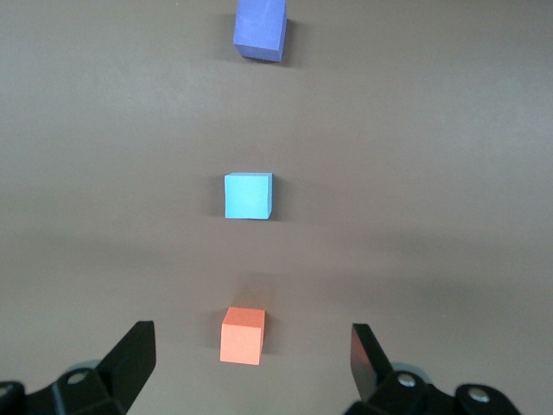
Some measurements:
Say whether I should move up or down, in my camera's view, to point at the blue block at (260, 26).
up
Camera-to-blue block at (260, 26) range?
16.7 inches
